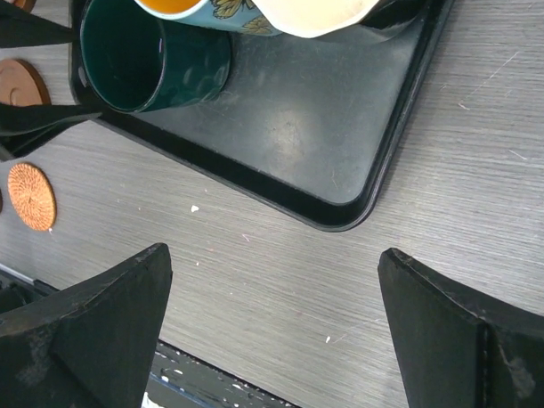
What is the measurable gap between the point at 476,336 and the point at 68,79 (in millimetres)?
448

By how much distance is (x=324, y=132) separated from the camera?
0.309 m

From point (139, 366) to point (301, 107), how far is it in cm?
24.3

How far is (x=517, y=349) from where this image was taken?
0.202 ft

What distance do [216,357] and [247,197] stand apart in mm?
207

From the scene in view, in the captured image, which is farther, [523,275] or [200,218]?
[200,218]

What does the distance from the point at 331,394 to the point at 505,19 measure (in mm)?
347

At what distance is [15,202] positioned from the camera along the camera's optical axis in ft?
1.858

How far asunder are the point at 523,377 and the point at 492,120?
0.231 m

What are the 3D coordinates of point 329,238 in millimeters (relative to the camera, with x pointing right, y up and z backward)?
(50, -30, -333)

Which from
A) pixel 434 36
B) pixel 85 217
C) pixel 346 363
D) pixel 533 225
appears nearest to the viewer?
pixel 434 36

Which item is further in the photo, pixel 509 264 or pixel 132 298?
pixel 509 264

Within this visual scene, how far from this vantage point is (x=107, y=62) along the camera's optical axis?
1.027 feet

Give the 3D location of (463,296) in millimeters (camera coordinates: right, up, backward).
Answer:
(46, -22, -92)

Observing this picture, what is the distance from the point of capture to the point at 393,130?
10.25 inches

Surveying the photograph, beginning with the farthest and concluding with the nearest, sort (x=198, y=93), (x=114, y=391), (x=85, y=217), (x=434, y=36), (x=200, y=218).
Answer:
(x=85, y=217) → (x=200, y=218) → (x=198, y=93) → (x=434, y=36) → (x=114, y=391)

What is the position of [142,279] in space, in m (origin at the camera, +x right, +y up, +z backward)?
(-0.040, -0.023, -0.119)

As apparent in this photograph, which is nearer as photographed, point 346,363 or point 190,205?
point 346,363

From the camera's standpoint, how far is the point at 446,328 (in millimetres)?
88

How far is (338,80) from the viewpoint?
0.957 ft

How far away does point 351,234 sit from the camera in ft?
1.055

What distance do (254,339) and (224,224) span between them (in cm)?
13.0

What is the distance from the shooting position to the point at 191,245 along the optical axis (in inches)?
16.47
